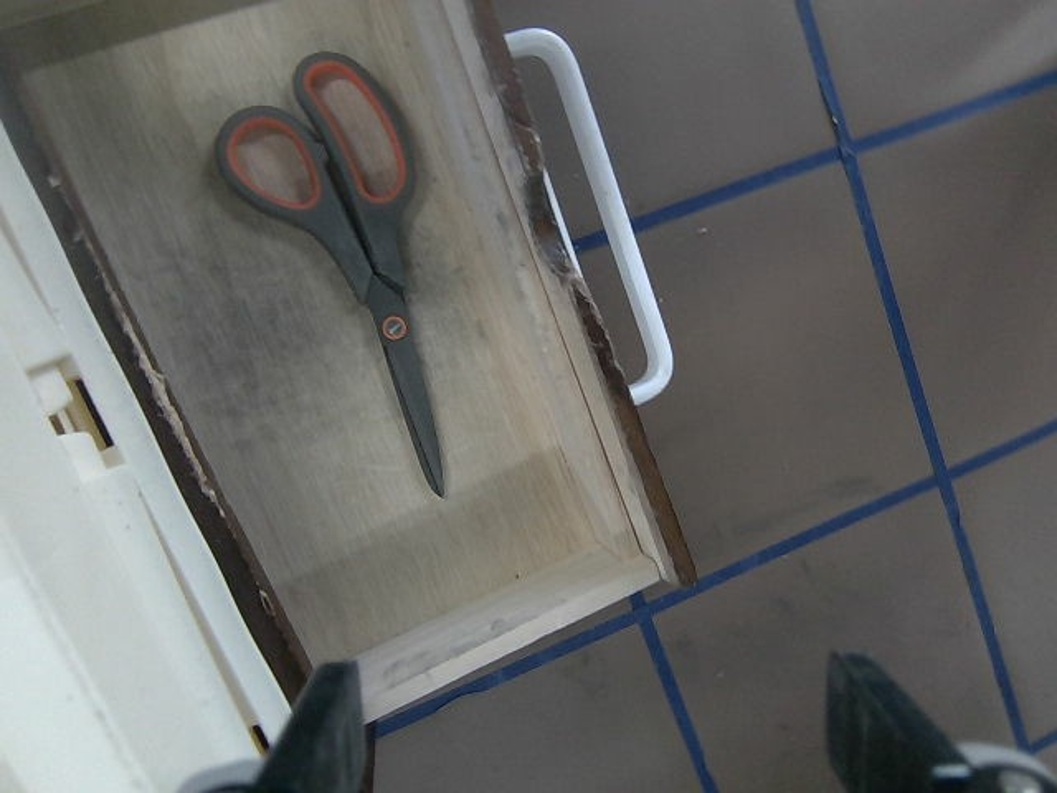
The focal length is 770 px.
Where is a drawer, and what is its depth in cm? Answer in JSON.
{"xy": [243, 342], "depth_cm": 33.6}
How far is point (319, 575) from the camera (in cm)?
35.0
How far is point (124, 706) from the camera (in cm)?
17.8
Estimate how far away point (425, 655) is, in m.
0.329
